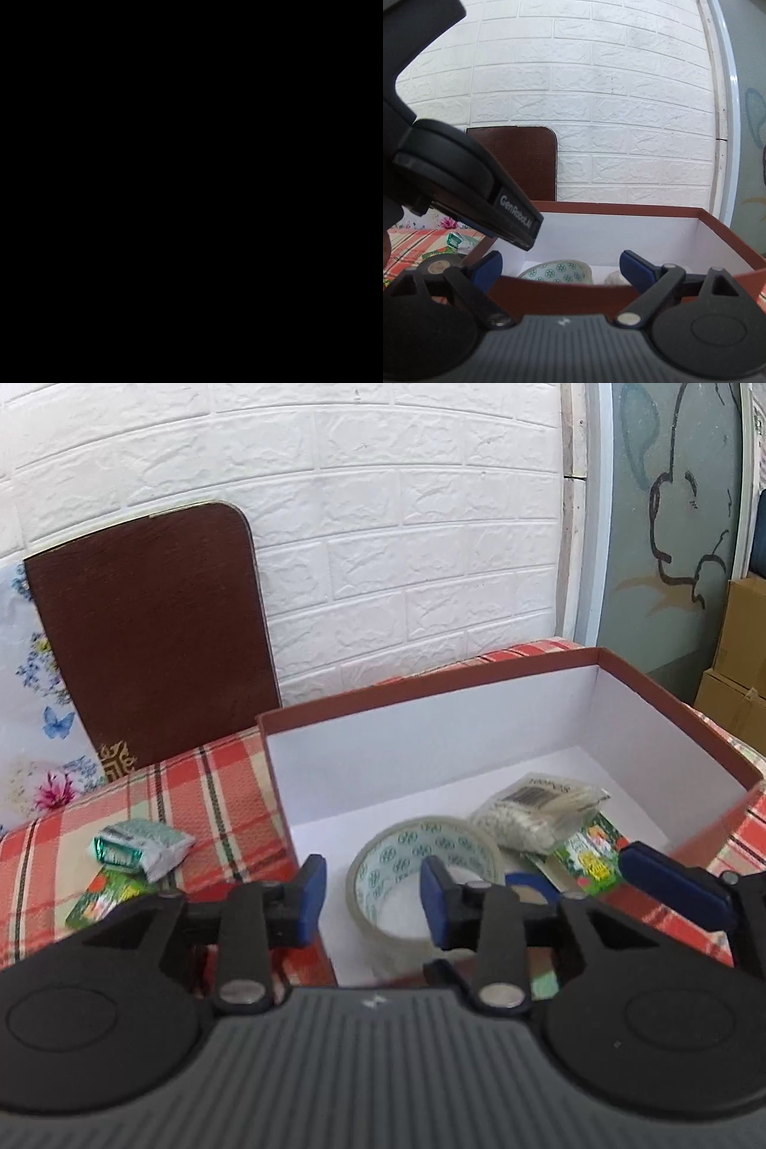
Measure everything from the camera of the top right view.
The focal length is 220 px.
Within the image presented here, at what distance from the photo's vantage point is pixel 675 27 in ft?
1.55

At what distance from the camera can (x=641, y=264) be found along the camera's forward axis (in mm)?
103

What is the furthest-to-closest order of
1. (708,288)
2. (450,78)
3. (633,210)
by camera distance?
(450,78)
(633,210)
(708,288)

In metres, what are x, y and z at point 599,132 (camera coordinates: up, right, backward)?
(0.139, 0.060, -0.507)

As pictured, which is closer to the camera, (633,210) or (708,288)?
(708,288)

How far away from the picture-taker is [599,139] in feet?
1.67

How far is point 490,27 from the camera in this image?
1.361 ft

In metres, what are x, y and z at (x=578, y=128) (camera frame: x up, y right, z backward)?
(0.147, 0.011, -0.499)

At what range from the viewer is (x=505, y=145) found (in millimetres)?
462

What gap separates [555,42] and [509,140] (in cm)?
27.1

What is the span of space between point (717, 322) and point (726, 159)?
2.177ft

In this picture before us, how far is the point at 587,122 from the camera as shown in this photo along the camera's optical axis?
1.634 feet

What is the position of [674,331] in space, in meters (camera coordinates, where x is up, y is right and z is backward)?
(-0.037, 0.027, -0.045)

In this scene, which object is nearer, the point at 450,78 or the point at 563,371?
the point at 563,371

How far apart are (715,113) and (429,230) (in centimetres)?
84.0

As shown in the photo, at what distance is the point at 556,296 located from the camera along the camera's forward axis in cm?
12.9

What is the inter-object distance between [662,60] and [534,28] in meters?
0.34

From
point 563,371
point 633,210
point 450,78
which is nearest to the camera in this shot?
point 563,371

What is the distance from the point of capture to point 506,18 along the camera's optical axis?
0.42m

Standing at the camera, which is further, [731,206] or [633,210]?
[731,206]

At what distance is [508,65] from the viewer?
1.457ft

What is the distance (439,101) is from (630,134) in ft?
1.57

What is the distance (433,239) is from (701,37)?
0.93 metres
